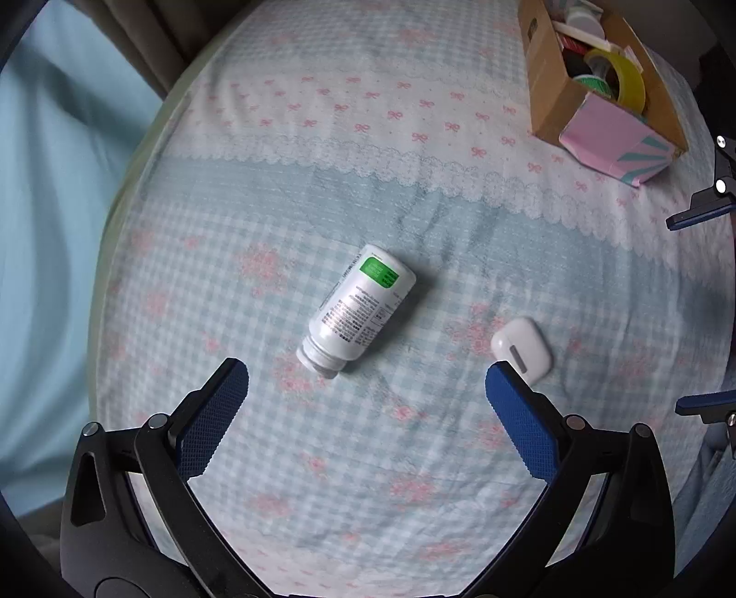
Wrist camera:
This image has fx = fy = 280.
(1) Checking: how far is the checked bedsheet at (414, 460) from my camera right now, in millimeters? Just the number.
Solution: 222
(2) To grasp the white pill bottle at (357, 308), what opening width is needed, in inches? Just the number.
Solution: 1.9
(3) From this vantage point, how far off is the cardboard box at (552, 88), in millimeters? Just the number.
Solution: 171
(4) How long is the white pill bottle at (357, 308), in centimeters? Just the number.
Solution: 10.7
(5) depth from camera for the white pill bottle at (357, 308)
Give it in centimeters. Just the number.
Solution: 20.5
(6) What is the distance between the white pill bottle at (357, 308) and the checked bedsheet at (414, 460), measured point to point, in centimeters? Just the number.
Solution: 15.6
